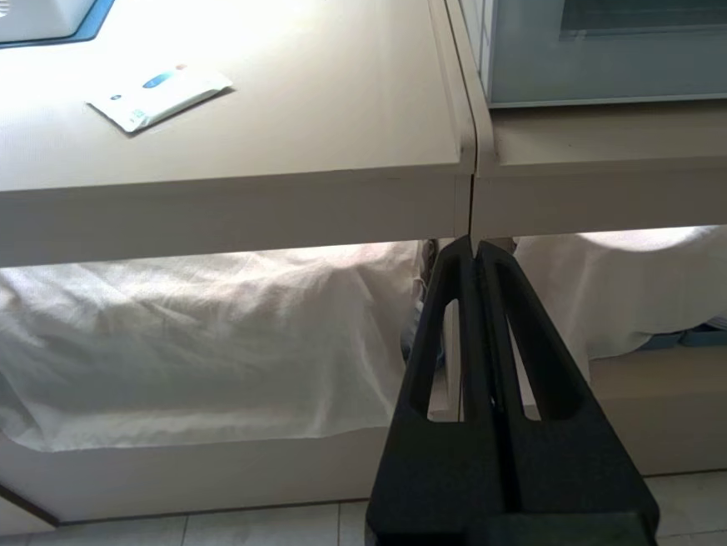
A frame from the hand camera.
Looking at the spot at (x=395, y=67) and the spot at (x=214, y=187), the one further back is the spot at (x=395, y=67).
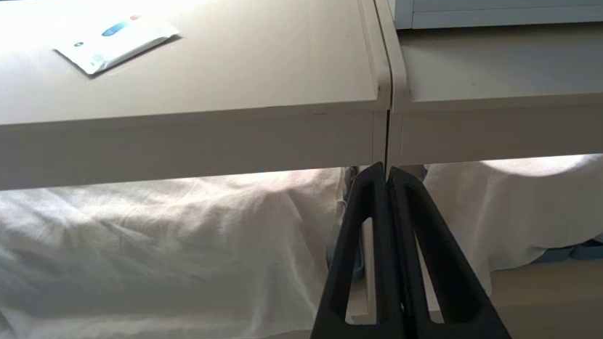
Looking at the spot at (x=152, y=249) and the spot at (x=563, y=106), the one further back is the spot at (x=152, y=249).
